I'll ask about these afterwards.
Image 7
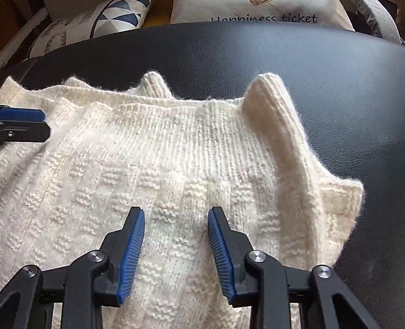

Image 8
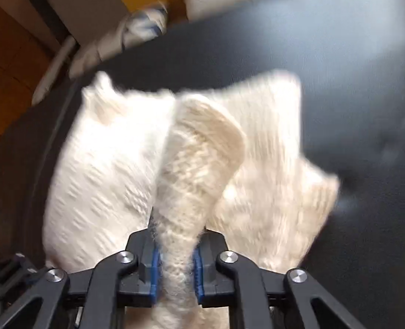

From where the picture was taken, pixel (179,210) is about 10.1 cm away.
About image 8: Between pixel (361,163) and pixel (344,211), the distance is 5.3 cm.
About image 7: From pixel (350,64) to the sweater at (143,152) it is 25.6 cm.
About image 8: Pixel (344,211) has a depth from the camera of 18.5 cm.
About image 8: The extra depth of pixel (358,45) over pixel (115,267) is 16.6 cm.
